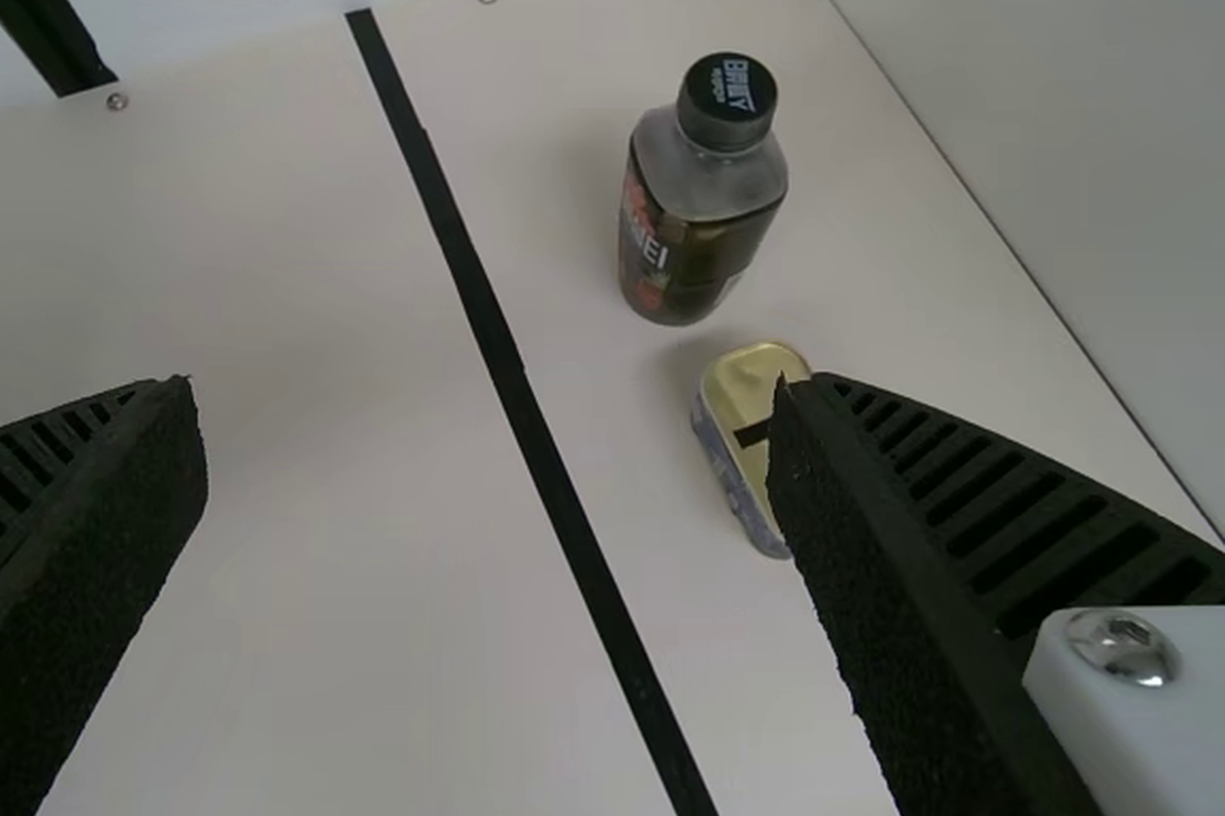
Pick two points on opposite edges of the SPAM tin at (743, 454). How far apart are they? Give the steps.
Physical span ≈ 8.8 cm
Endpoints: (737, 517), (756, 343)
Span in pixels = √((756 − 737)² + (517 − 343)²) = 175 px
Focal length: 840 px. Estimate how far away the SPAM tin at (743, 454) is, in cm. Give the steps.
Depth = focal length × physical span / span in pixels = 840 × 8.8 / 175 = 42.2 cm
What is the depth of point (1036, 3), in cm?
42.9
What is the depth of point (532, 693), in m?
0.395
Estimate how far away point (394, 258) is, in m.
0.494
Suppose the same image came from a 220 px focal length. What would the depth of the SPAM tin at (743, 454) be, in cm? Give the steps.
Depth = focal length × physical span / span in pixels = 220 × 8.8 / 175 = 11.1 cm
